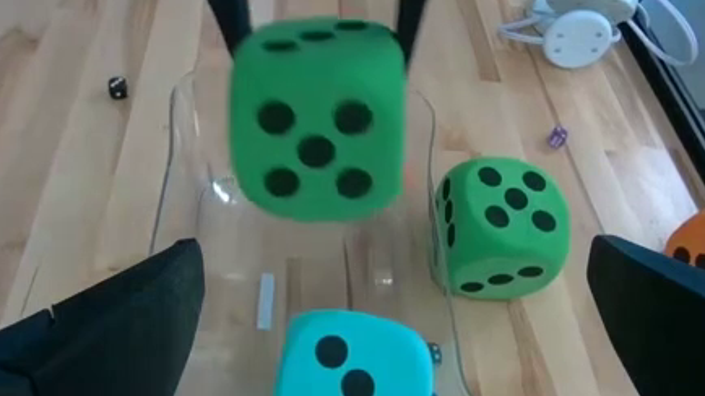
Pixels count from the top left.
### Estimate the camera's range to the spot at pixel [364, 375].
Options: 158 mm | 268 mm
268 mm

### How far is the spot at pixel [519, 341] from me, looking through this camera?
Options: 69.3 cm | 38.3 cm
38.3 cm

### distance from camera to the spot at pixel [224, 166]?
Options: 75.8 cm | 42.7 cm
42.7 cm

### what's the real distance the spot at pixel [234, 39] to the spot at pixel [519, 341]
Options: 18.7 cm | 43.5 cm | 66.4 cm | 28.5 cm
28.5 cm

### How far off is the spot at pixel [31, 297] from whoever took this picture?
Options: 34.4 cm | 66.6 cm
34.4 cm

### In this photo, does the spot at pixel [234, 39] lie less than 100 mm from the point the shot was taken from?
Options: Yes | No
No

